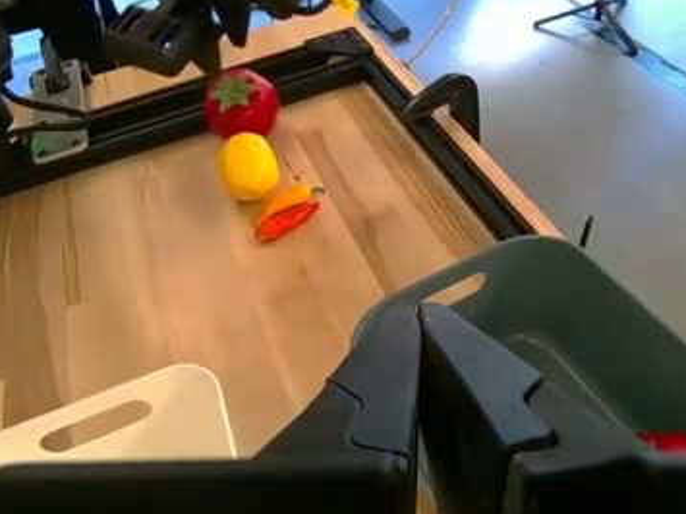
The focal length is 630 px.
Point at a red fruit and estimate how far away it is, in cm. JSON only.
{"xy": [244, 101], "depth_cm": 55.8}
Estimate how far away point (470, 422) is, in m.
0.072
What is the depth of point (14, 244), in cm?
53.2
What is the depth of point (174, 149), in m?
0.608
